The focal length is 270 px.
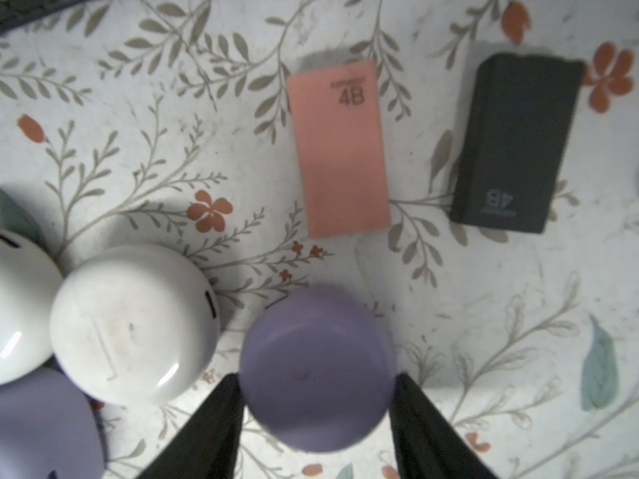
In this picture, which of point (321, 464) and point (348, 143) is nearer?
point (348, 143)

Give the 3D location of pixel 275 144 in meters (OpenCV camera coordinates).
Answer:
(-0.014, -0.029, 0.086)

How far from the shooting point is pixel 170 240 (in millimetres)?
94

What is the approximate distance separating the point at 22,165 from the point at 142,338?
72 millimetres

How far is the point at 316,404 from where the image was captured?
0.258 feet

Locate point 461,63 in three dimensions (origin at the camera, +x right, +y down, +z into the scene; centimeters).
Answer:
(4.2, -4.9, 7.9)

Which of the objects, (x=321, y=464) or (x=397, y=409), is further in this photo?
(x=321, y=464)

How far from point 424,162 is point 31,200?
13.4cm

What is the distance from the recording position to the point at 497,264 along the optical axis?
9.0 cm

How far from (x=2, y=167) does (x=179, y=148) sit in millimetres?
64

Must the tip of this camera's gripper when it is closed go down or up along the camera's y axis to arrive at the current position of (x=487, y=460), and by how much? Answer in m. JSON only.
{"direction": "down", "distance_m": 0.030}

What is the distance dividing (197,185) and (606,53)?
0.129 meters

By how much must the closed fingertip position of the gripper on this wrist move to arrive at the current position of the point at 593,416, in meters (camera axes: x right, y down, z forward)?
(0.099, 0.011, 0.003)

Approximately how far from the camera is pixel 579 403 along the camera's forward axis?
9.8cm

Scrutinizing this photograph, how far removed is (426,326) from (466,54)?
3.21 inches

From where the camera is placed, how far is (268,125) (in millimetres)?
85

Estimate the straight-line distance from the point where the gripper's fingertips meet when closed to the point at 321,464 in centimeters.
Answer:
3.7

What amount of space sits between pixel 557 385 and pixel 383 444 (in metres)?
0.067

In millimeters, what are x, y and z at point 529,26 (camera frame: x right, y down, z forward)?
(61, -57, 76)

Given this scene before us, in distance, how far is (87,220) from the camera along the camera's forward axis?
0.094 m

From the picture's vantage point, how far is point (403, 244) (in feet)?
0.296

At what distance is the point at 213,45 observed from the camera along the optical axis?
8.1 cm

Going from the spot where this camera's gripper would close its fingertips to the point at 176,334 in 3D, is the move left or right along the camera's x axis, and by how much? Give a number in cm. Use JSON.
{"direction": "left", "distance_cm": 4.2}

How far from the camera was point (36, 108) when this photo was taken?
0.286 ft
